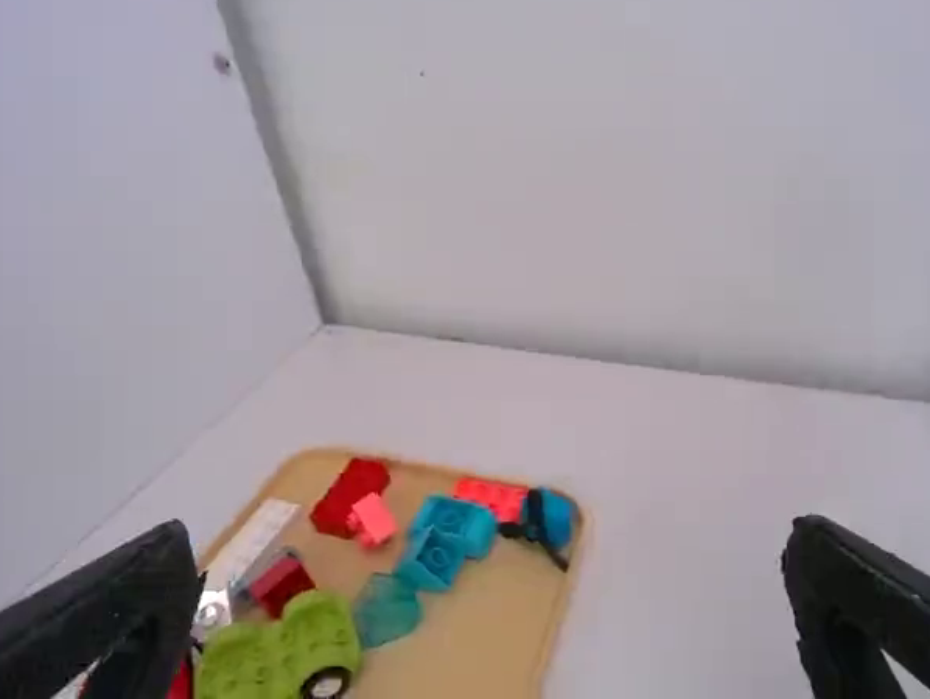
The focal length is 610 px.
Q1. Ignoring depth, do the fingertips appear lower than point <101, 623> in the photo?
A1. no

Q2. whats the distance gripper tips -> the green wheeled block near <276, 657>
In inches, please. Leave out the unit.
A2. 13.2

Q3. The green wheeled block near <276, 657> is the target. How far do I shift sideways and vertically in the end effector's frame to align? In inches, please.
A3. left by 5.0; down by 10.3

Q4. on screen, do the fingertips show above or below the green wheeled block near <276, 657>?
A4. above

